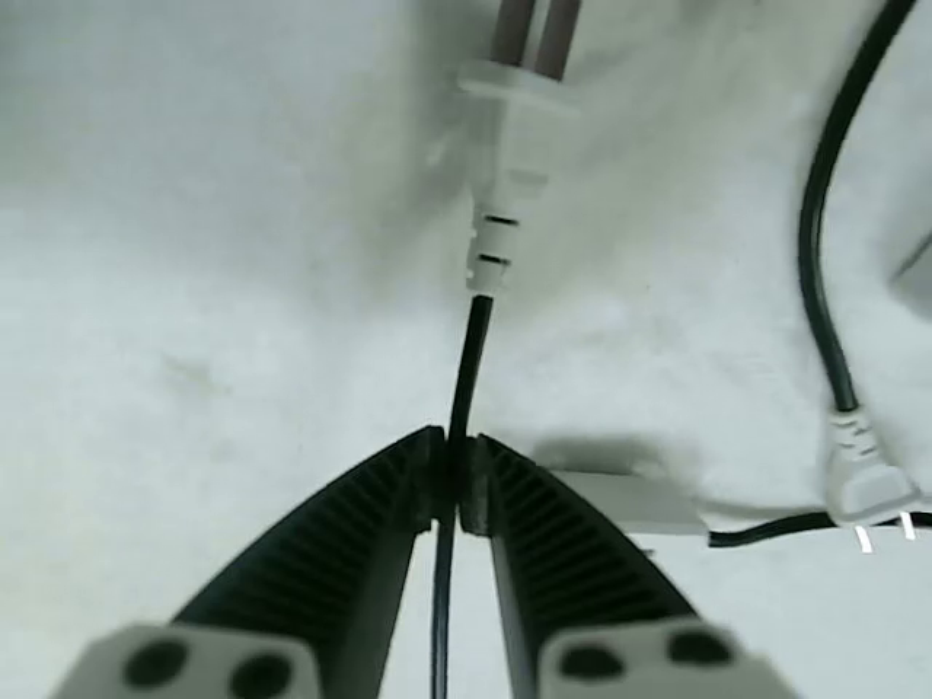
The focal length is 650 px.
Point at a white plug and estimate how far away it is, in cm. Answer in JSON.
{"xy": [868, 491], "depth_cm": 20.1}
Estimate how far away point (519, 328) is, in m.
0.152
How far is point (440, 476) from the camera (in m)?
0.128
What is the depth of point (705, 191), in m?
0.145
